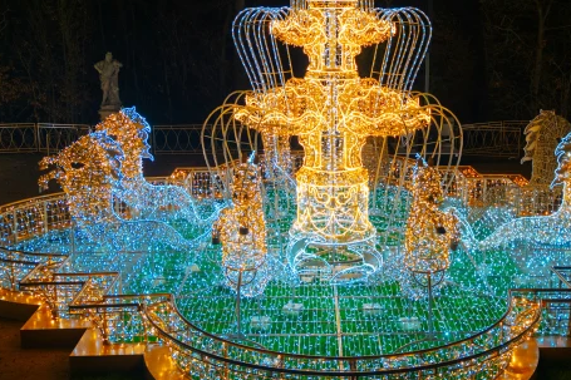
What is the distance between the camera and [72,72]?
21.2 m

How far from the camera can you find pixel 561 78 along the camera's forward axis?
1967 cm

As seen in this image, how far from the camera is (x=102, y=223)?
1000cm

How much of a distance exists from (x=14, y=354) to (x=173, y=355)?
74.7 inches

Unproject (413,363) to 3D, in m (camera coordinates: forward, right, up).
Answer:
(6.57, 1.15, -1.54)

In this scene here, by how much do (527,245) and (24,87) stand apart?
14.6 m

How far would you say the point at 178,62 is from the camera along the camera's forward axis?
22848 mm

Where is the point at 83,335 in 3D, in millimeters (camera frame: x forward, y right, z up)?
(7750, -2062, -1486)

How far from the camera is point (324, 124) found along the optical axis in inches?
352

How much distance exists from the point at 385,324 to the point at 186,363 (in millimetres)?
2288

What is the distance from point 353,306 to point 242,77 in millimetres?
12446

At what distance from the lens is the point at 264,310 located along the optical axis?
27.9 ft

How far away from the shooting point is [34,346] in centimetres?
793

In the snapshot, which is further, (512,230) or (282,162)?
(282,162)

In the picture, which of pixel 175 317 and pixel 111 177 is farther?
pixel 111 177

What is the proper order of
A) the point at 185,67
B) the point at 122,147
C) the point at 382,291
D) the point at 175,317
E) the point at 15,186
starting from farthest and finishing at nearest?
1. the point at 185,67
2. the point at 15,186
3. the point at 122,147
4. the point at 382,291
5. the point at 175,317

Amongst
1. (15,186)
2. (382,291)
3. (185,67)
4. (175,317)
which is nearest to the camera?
(175,317)

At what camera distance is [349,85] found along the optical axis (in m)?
8.95

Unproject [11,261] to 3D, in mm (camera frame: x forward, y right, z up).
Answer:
(8885, -3200, -831)

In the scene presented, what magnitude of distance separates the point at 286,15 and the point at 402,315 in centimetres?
399

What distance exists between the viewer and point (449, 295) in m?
8.72

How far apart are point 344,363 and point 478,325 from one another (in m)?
1.86
